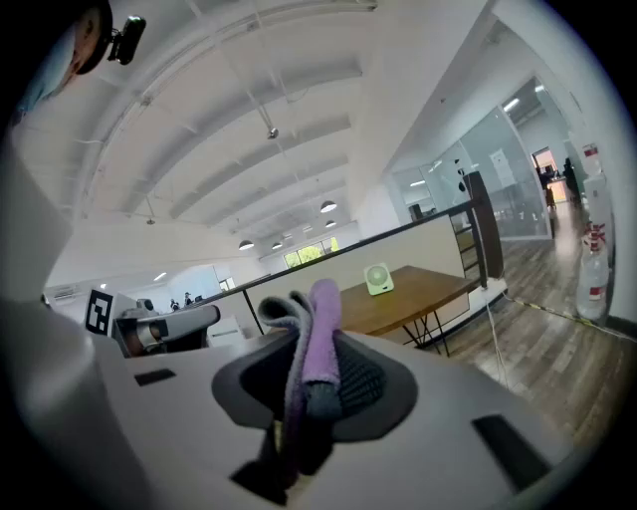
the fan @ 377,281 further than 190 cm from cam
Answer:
no
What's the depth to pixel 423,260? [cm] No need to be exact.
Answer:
102 cm
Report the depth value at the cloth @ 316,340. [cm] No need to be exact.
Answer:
9 cm
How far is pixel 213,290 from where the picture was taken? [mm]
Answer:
5106 mm
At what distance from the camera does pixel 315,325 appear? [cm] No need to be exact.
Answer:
10 cm
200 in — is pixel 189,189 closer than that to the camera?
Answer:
yes
